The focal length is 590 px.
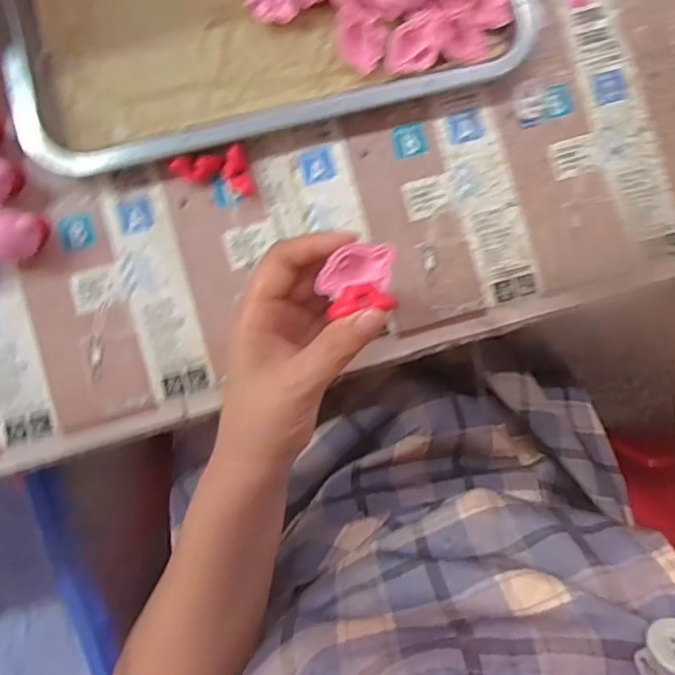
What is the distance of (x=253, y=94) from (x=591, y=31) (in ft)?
0.717

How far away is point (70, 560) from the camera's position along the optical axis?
0.605 m

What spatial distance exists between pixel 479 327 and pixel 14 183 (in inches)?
11.62

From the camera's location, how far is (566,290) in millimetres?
368

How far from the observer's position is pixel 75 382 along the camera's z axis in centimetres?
36.5

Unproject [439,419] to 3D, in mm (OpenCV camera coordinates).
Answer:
(73, 57, 422)

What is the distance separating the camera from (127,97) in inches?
14.24

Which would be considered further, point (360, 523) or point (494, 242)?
point (360, 523)

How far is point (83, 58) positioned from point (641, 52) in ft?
1.143

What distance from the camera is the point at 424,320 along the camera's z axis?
36.8 cm

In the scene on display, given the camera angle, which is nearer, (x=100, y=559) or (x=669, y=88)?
(x=669, y=88)

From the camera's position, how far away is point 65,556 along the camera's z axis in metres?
0.603

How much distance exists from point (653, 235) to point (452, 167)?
0.134 meters

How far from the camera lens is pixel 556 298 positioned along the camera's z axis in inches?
14.50

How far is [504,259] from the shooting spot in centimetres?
36.5

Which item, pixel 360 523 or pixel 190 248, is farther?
pixel 360 523

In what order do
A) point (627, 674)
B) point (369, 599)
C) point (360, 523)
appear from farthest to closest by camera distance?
point (360, 523), point (369, 599), point (627, 674)

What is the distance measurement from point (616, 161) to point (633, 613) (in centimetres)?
25.6

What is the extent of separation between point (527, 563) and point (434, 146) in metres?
0.241

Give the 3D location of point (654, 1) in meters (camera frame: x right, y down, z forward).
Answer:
(0.202, -0.214, 0.353)

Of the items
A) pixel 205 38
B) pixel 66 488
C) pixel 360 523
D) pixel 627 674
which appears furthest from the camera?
pixel 66 488

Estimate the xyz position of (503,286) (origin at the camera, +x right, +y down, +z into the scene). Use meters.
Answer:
(0.104, -0.033, 0.365)

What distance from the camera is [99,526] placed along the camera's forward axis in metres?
0.612
